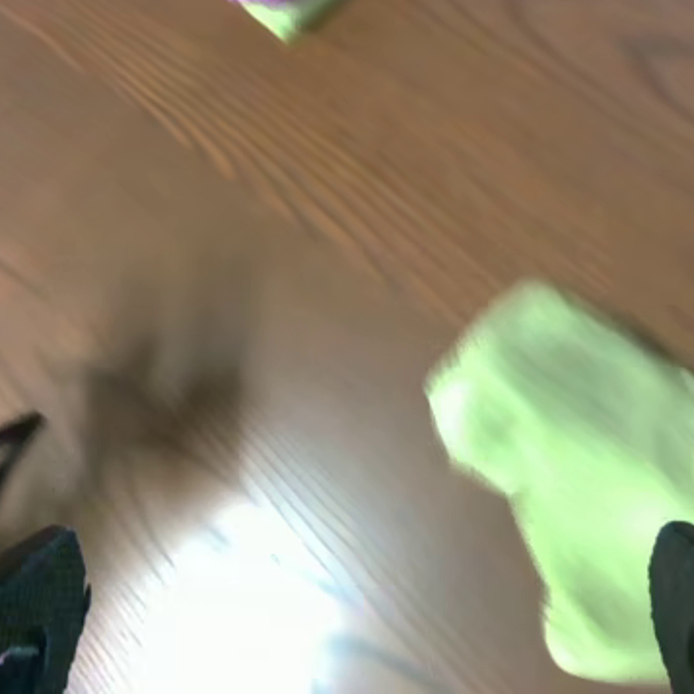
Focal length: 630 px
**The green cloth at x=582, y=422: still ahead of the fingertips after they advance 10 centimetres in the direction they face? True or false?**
true

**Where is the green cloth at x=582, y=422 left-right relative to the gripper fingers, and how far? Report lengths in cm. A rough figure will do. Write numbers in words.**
right fourteen centimetres

